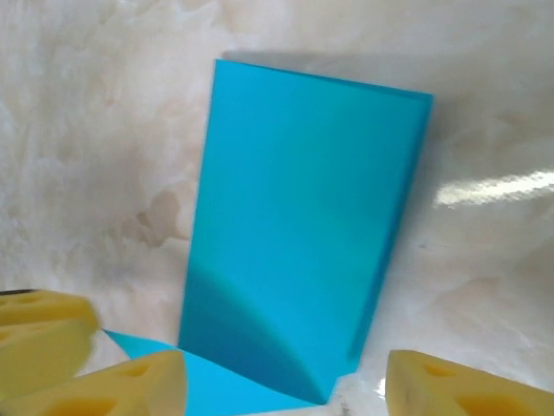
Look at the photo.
Tell me the distance from the viewpoint to the spot at pixel (149, 247). Give it in cm.
22.2 cm
From this vantage point, how far off is the spot at pixel (289, 6) in cm?
14.8 cm
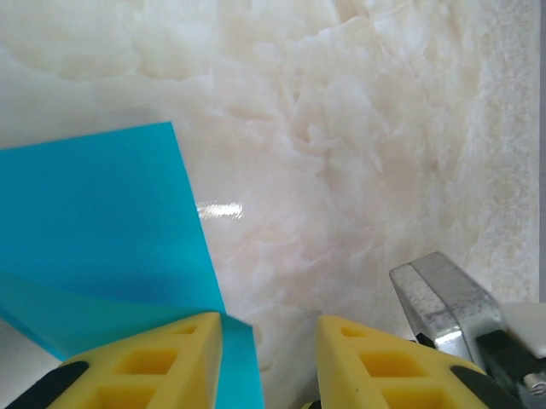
Tell me the distance from the viewpoint to the spot at pixel (461, 101). Give it in cm.
30.1 cm
From this vantage point, how far off is the spot at pixel (293, 348) in cm?
16.5 cm
